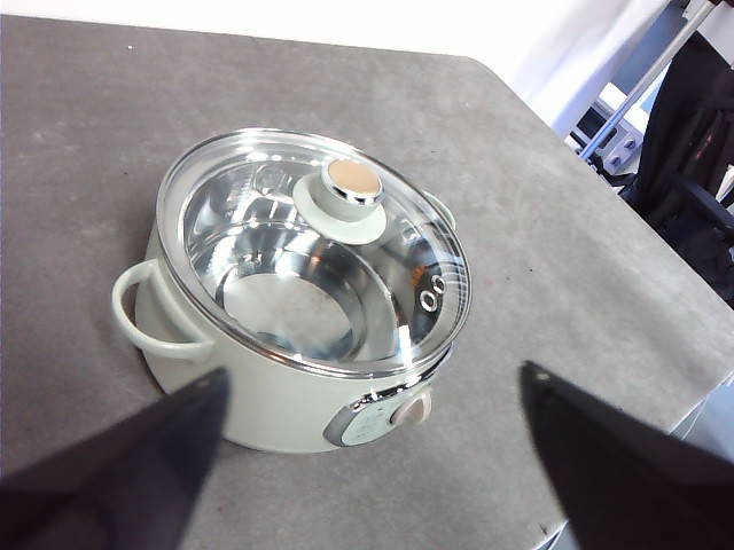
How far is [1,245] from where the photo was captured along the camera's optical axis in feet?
1.40

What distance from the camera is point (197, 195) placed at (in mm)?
380

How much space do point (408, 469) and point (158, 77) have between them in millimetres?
549

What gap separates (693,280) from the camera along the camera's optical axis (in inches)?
34.17

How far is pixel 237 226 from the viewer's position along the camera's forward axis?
0.44 m

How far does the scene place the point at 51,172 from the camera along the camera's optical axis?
49.5cm

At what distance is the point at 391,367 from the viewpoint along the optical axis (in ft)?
1.13

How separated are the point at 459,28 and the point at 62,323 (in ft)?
2.93

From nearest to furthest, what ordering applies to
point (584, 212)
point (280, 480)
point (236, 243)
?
point (280, 480)
point (236, 243)
point (584, 212)

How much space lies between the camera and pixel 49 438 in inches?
13.93

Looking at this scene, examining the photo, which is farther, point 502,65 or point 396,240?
point 502,65

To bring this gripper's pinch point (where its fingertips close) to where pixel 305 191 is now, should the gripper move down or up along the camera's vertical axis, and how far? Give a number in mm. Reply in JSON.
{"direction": "up", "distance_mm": 84}

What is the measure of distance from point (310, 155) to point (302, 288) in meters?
0.13

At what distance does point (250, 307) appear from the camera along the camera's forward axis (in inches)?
17.96

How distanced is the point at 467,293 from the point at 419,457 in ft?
0.51

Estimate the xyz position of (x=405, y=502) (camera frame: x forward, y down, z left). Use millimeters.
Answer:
(425, 185, -24)

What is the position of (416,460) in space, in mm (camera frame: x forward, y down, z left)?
(453, 161, -36)

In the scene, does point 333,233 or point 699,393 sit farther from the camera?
point 699,393

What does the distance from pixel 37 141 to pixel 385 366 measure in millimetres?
424

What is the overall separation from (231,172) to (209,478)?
23.1 centimetres

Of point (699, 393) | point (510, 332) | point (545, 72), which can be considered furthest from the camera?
point (545, 72)

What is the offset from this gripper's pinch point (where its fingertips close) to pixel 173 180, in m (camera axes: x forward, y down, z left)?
(0.226, -0.092, 0.138)

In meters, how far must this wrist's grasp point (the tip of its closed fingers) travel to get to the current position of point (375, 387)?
0.21

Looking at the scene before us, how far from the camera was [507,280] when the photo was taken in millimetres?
671

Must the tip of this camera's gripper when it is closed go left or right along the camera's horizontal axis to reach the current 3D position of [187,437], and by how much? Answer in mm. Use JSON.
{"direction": "left", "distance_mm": 38}

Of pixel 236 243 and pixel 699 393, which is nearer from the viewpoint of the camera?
pixel 236 243

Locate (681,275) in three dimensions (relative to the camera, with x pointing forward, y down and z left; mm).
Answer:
(865, 0, -506)
